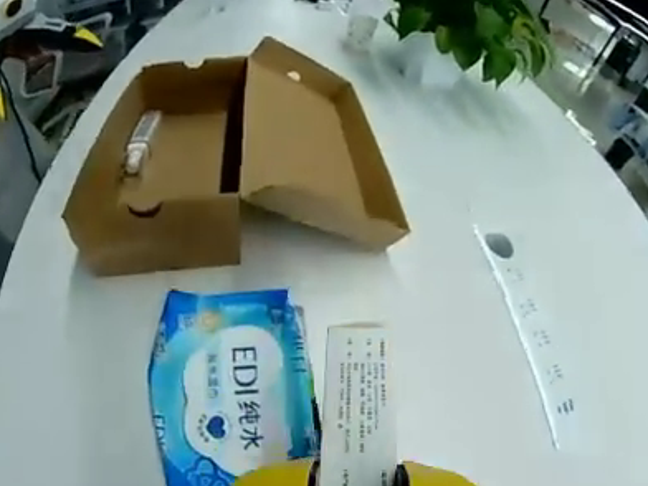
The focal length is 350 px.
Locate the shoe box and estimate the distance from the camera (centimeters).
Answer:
(142, 230), 25.8 centimeters

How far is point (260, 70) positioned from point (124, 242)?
0.928ft

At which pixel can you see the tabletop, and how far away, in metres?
(506,420), 0.258 metres

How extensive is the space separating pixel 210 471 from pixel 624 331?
0.531m

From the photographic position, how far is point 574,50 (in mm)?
4073

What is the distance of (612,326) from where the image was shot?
351mm

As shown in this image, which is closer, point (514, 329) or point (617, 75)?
point (514, 329)

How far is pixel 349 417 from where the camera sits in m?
0.114

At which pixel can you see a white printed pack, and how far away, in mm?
[357,437], 108 mm

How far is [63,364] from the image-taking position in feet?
0.762

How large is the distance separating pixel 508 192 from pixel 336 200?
1.125 feet

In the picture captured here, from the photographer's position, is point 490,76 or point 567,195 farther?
point 490,76

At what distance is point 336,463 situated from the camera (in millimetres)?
102

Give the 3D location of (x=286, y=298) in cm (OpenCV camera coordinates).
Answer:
(-2.9, 4.2, 26.4)

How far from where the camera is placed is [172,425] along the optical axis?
199mm

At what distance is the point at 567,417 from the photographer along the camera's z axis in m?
0.264

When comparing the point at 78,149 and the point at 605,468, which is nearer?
the point at 605,468

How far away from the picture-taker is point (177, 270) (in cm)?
30.9

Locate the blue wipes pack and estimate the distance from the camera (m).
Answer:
[233,404], 0.213 m

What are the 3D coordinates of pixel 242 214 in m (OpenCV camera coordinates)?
(-0.086, -0.032, 0.362)

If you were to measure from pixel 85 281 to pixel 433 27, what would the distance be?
2.062 ft
